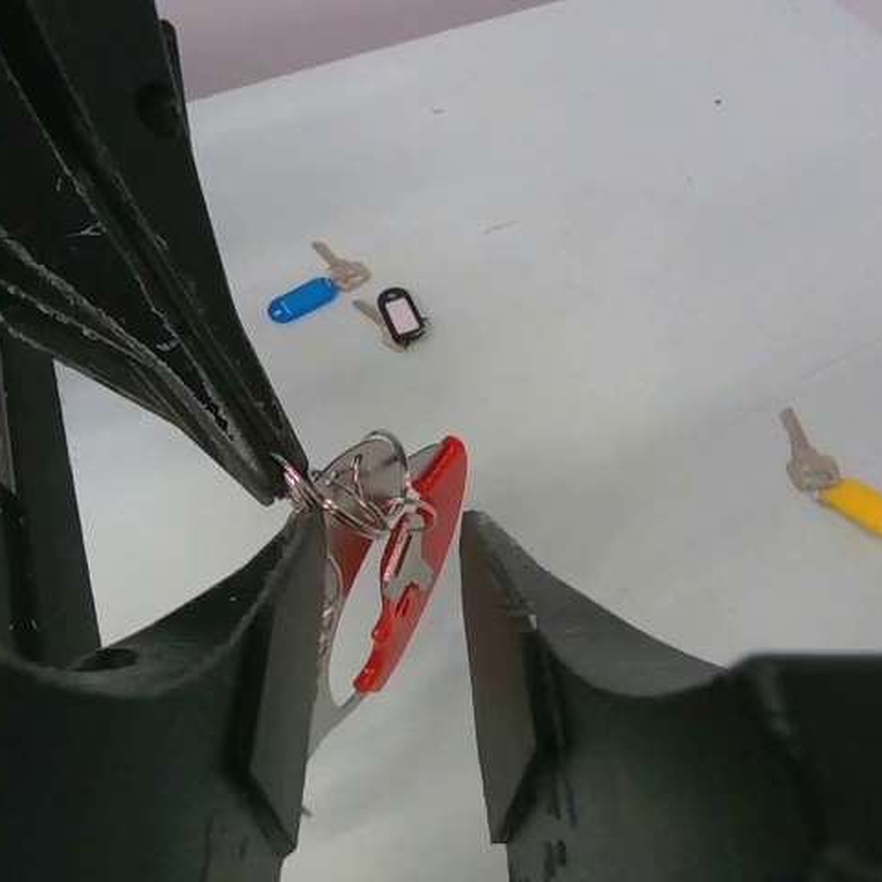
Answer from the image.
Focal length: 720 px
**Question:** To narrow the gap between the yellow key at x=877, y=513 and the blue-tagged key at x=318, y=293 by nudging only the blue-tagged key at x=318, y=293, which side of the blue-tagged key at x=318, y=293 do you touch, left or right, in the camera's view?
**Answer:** left

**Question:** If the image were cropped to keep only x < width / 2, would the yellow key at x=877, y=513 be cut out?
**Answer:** yes

